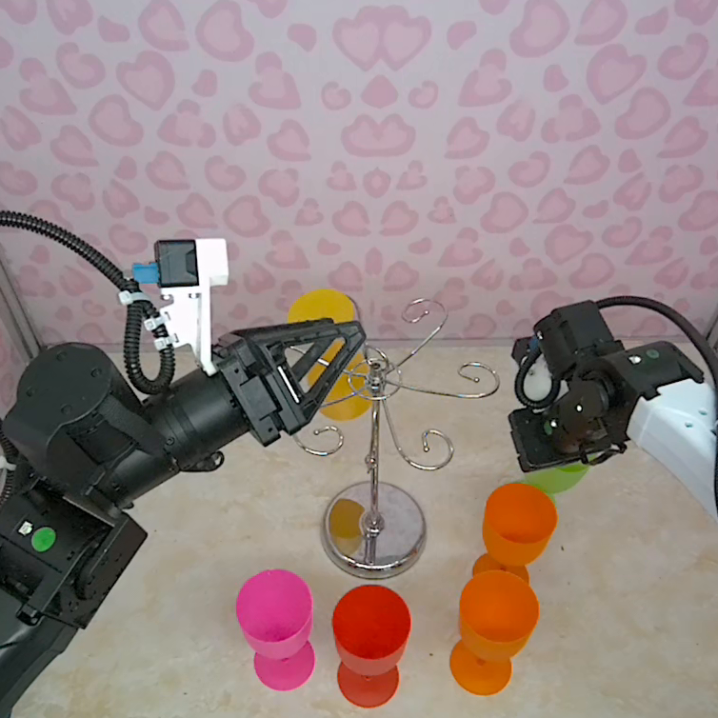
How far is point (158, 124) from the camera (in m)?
0.963
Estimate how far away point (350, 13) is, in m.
0.865
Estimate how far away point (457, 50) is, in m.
0.898
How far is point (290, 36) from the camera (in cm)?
88.6
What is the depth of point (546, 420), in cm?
75.1
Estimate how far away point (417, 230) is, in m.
1.094
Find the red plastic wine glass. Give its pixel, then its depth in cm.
(371, 625), 76.1 cm
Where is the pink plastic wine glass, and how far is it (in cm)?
(276, 611), 79.3 cm
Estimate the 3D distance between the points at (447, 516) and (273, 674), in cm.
32.5
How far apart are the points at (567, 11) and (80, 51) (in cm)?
60.2
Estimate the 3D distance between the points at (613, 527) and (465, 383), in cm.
40.9
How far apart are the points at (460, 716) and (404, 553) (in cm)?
21.5
